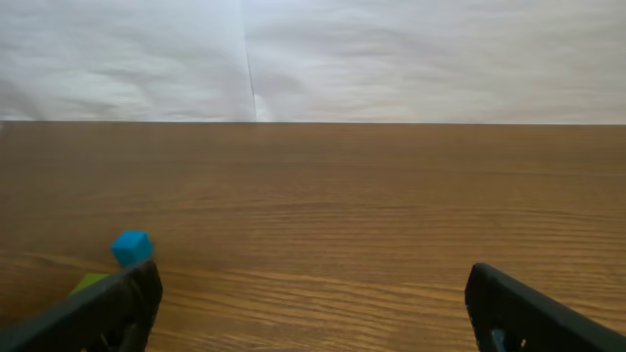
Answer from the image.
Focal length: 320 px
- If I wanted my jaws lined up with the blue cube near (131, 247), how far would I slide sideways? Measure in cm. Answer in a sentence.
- Measured sideways from the fingers, the position of the blue cube near (131, 247) is 19.0 centimeters to the left.
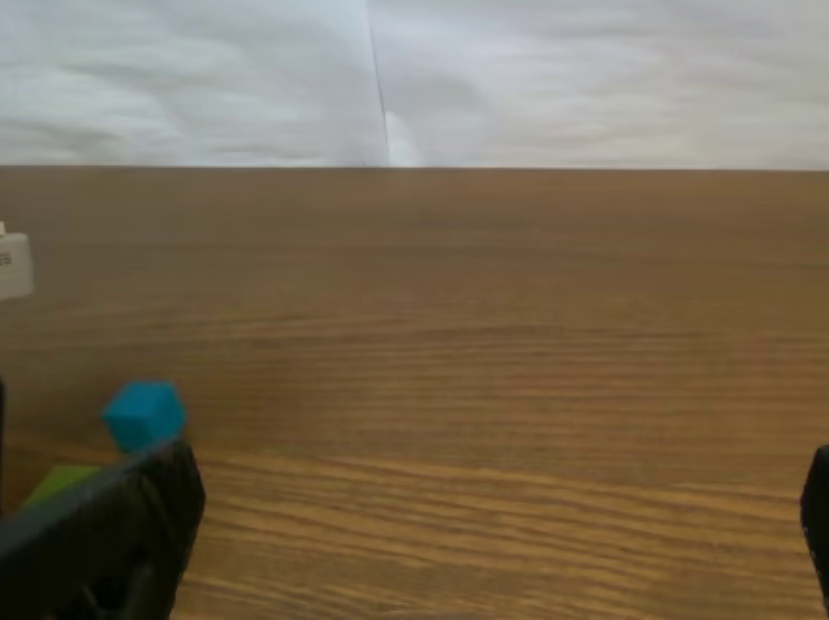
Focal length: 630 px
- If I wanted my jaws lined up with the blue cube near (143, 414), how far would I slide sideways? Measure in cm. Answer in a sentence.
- Measured sideways from the fingers, the position of the blue cube near (143, 414) is 19.0 centimeters to the left.
